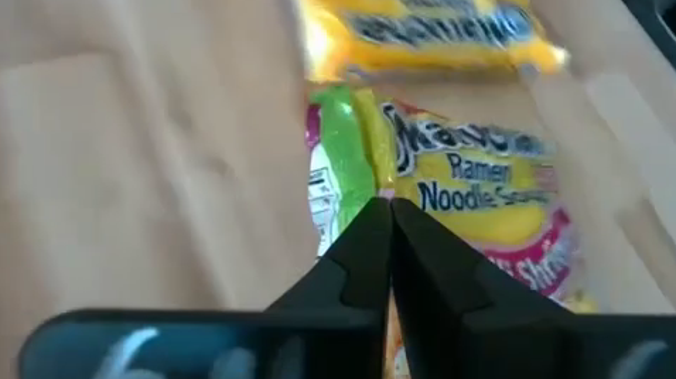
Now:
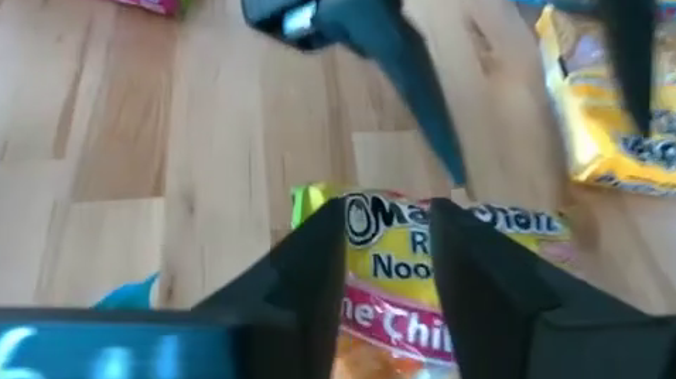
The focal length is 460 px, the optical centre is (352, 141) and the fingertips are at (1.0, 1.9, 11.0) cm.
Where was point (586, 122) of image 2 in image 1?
[314, 6]
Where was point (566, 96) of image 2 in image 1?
out of view
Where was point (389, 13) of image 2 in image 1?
out of view
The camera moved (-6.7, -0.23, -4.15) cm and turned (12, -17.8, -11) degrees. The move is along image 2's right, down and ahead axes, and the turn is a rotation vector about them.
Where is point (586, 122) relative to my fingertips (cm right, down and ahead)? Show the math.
In image 1: (314, 6)
Lens distortion: small
Without the rotation = (314, 6) rotated by (-12, 17.8, 11) degrees = (475, 113)
Parallax in x = 475 - 586 = -111 px
Pixels from centre = 475 - 352 = 123 px
Depth = (focal length · move right - pixels from centre · move ahead) / parallax = (460 · (-6.7) - 123 · (-4.15)) / (-111) = (-3082 - (-510.45)) / (-111) = -2571.55 / (-111) = 23.2 cm
Right of the camera = (x - centre x) · depth / focal length = (586 - 352) · 23.2 / 460 = 11.8 cm
Down from the camera = (y - centre y) · depth / focal length = (122 - 141) · 23.2 / 460 = -1.0 cm
From the fingertips = (right, down, depth) - fingertips = (11.8, -1.0, 23.2) - (1.0, 1.9, 11.0) = (10.8, -2.9, 12.2) cm
Is that point where the fingertips would close? no
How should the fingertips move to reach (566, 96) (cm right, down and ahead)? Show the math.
In image 1: out of view, so can't triangulate
Estimated depth ≈ 24.2 cm
Right of the camera = (x - centre x) · depth / focal length = (566 - 352) · 24.2 / 460 = 11.3 cm
Down from the camera = (y - centre y) · depth / focal length = (96 - 141) · 24.2 / 460 = -2.4 cm
From the fingertips = (right, down, depth) - fingertips = (11.3, -2.4, 24.2) - (1.0, 1.9, 11.0) = (10.3, -4.3, 13.2) cm
Is that point where the fingertips would close? no
